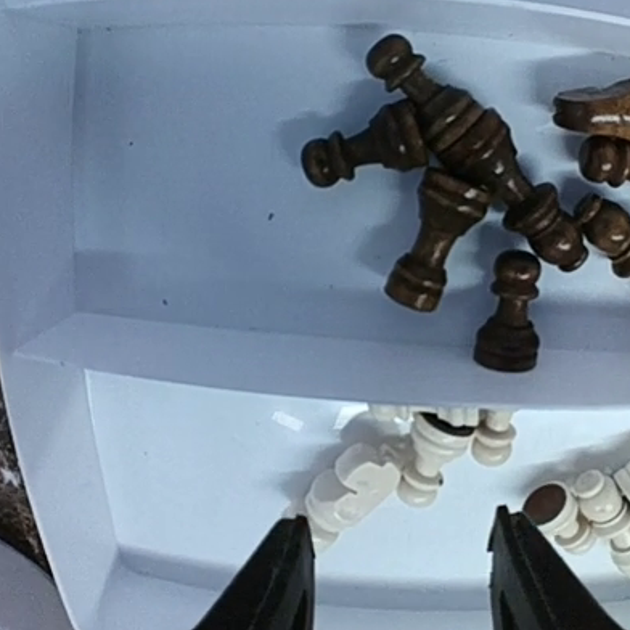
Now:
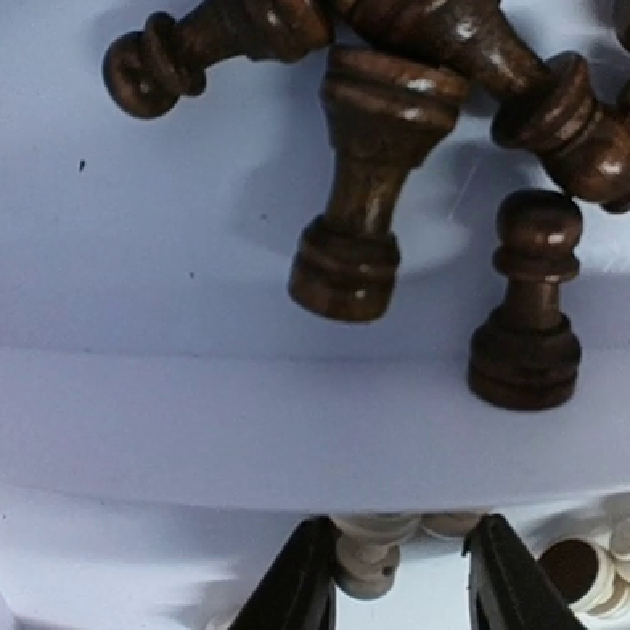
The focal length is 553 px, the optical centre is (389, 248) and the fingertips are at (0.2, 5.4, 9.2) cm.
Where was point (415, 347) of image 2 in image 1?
[445, 335]
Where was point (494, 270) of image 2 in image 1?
[491, 292]
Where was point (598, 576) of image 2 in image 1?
[565, 507]
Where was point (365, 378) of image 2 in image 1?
[417, 348]
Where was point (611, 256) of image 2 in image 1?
[576, 292]
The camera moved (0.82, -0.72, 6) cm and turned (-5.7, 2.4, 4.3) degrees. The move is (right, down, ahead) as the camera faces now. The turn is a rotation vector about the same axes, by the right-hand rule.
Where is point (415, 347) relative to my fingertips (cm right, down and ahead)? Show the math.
Match in image 1: (445, 335)
Lens distortion: small
Corrected for the turn = (445, 335) rotated by (5.7, -2.4, -4.3) degrees = (425, 276)
Shift in y = 276 - 347 = -71 px
Pixels from centre = 276 - 248 = 28 px
Depth = (focal length × move down - pixels from centre × move ahead) / shift = (553 × (-0.72) - 28 × 6) / (-71) = (-398.16 - 168) / (-71) = -566.16 / (-71) = 8.0 cm
Right of the camera = (x - centre x) × depth / focal length = (415 - 389) × 8.0 / 553 = 0.4 cm
Down from the camera = (y - centre y) × depth / focal length = (347 - 248) × 8.0 / 553 = 1.4 cm
Offset = (right, down, depth) - fingertips = (0.4, 1.4, 8.0) - (0.2, 5.4, 9.2) = (0.2, -4.0, -1.2) cm
If I closed now, would that point be between the fingertips? no
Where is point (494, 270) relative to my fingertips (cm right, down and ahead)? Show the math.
Match in image 1: (491, 292)
Lens distortion: small
Corrected for the turn = (491, 292) rotated by (5.7, -2.4, -4.3) degrees = (468, 230)
Shift in y = 230 - 270 = -40 px
Pixels from centre = 230 - 248 = -18 px
Depth = (focal length × move down - pixels from centre × move ahead) / shift = (553 × (-0.72) - (-18) × 6) / (-40) = (-398.16 - (-108)) / (-40) = -290.16 / (-40) = 7.3 cm
Right of the camera = (x - centre x) × depth / focal length = (494 - 389) × 7.3 / 553 = 1.4 cm
Down from the camera = (y - centre y) × depth / focal length = (270 - 248) × 7.3 / 553 = 0.3 cm
Offset = (right, down, depth) - fingertips = (1.4, 0.3, 7.3) - (0.2, 5.4, 9.2) = (1.2, -5.1, -1.9) cm
If I closed now, would that point be between the fingertips? no
